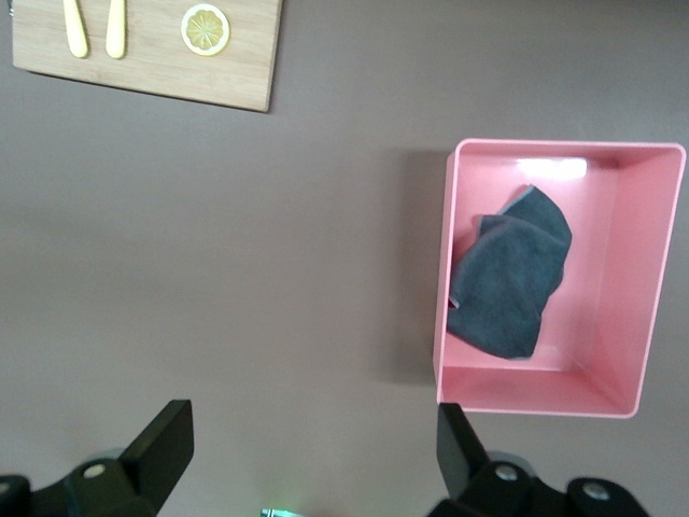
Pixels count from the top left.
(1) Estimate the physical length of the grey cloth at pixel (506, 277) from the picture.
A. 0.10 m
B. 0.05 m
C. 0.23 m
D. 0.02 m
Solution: C. 0.23 m
